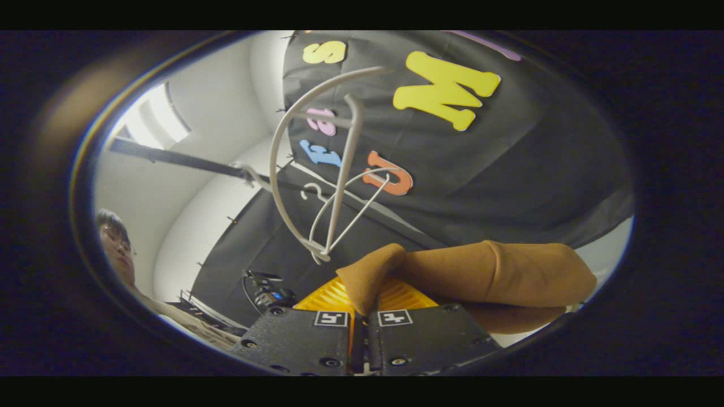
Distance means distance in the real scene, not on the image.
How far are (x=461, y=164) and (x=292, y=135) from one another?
102.1 centimetres

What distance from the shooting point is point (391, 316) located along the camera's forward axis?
6.9cm

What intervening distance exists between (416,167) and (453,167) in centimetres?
18.0

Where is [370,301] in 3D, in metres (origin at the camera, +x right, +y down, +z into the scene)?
(0.005, 0.057, 0.091)

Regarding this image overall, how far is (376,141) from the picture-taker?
729mm

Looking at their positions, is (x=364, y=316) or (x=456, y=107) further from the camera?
(x=456, y=107)

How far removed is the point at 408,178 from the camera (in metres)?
0.824

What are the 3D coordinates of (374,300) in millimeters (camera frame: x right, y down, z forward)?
(7, 58, 93)

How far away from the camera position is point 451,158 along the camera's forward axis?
0.604 m

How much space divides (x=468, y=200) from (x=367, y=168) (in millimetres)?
560

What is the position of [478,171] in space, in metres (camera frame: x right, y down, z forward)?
(0.493, -0.220, 0.571)

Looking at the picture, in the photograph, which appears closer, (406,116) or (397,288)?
(397,288)

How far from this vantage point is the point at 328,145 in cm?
87.3

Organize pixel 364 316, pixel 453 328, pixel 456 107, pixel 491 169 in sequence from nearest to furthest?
1. pixel 453 328
2. pixel 364 316
3. pixel 456 107
4. pixel 491 169

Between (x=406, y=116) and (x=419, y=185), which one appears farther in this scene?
(x=419, y=185)

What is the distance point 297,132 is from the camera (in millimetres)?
902

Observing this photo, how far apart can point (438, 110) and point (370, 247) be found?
94.7cm

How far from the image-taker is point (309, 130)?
2.791ft

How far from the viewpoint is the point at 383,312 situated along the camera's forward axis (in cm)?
7.2

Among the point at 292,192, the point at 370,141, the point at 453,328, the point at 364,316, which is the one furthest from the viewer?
the point at 292,192

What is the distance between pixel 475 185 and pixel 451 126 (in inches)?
12.39

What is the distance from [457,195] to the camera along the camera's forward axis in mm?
724

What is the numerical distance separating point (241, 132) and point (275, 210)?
98.0cm
